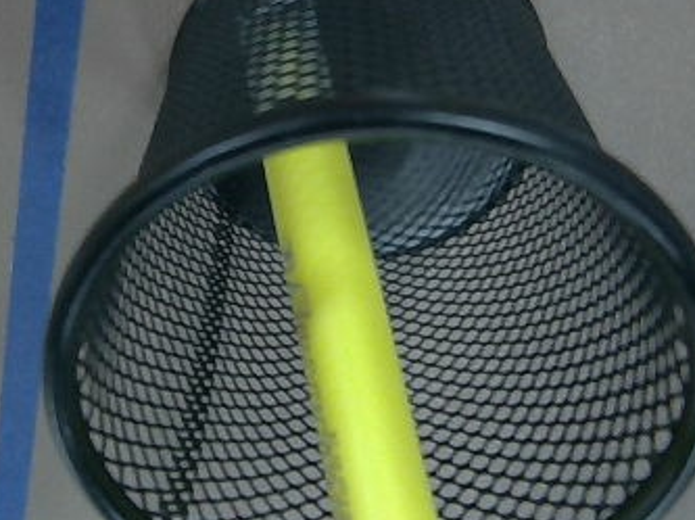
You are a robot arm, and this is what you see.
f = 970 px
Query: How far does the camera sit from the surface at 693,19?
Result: From the viewpoint of this photo, the surface at 693,19 is 20.1 cm away.
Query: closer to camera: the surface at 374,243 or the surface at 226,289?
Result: Between the surface at 374,243 and the surface at 226,289, the one that comes first in depth is the surface at 226,289.
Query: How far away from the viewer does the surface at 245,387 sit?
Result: Along the camera's viewing axis, the surface at 245,387 is 18.1 cm out.
